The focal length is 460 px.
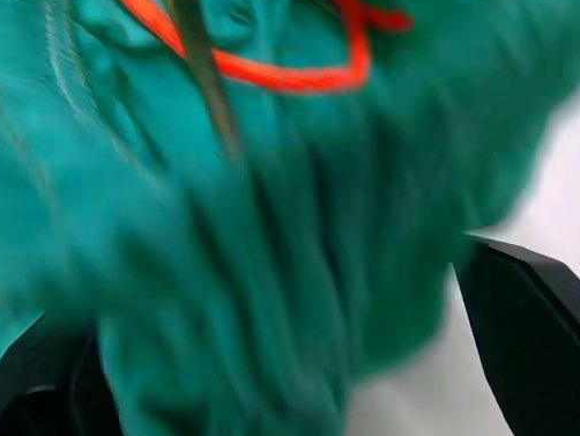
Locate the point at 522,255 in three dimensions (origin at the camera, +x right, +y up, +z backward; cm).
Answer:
(4.0, -0.6, -8.1)

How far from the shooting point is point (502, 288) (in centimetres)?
8.2

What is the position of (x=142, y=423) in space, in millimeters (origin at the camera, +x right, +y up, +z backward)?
(-22, -31, -69)

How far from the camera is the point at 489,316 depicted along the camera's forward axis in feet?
0.28

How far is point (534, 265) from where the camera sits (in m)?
0.08

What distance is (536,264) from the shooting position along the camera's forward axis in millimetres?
79

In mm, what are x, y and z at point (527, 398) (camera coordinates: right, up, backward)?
(39, -30, -78)

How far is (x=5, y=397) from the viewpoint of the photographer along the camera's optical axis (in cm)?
5.7

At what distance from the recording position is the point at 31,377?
5.9cm

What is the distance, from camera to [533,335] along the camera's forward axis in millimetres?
75

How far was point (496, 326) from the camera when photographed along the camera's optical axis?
85mm

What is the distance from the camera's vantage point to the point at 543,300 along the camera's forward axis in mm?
74
